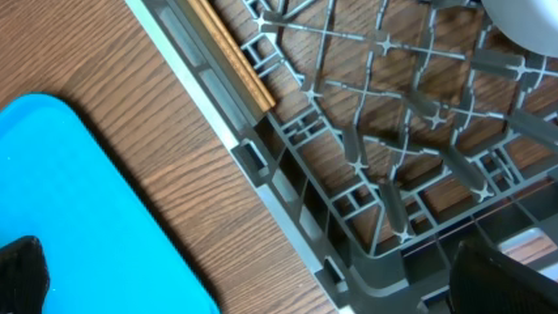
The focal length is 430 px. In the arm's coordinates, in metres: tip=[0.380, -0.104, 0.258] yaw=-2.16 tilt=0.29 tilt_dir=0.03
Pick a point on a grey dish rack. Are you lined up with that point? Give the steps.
Grey dish rack: at (540, 198)
Where the gripper would land: (304, 88)
Error right in the picture ≈ 0.172 m
Error up in the picture ≈ -0.070 m
Picture right, in the arm's axes = (cos(yaw), sin(yaw)) = (cos(-2.16), sin(-2.16)) = (-0.556, -0.831)
Picture up, in the arm's axes = (-sin(yaw), cos(yaw)) = (0.831, -0.556)
Move = error right * picture right + error up * picture up = 0.172 * (-0.556, -0.831) + (-0.070) * (0.831, -0.556) = (-0.154, -0.104) m
Goal = tip + move = (0.380, -0.104) + (-0.154, -0.104) = (0.226, -0.208) m
Length of the move = sqrt((-0.154)^2 + (-0.104)^2) = 0.186 m
Lined up (within 0.02 m)? 0.186 >= 0.02, so no
